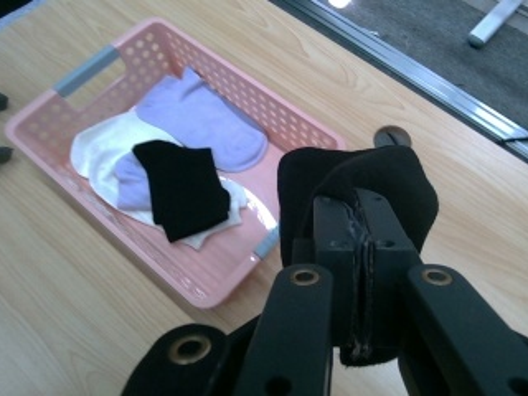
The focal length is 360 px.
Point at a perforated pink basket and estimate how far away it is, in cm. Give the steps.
Location: (203, 273)
Endpoints: (108, 230), (227, 63)
Size in the image = sqrt((227 - 108)^2 + (230 - 63)^2) = 205 px
Real size ≈ 21.7 cm
Distance = focal length * real size / size in the image = 360 * 21.7 / 205 = 38.1 cm
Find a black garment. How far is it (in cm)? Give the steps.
Location: (188, 193)
Endpoints: (150, 194), (215, 173)
Size in the image = sqrt((215 - 150)^2 + (194 - 173)^2) = 68 px
Real size ≈ 7.5 cm
Distance = focal length * real size / size in the image = 360 * 7.5 / 68 = 39.7 cm
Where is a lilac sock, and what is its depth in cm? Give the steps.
Location: (182, 106)
Endpoints: (187, 146), (224, 101)
Size in the image = sqrt((224 - 187)^2 + (146 - 101)^2) = 58 px
Real size ≈ 7.5 cm
Distance = focal length * real size / size in the image = 360 * 7.5 / 58 = 46.6 cm
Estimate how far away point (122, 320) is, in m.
0.38
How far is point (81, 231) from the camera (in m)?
0.41
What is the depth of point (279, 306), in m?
0.06
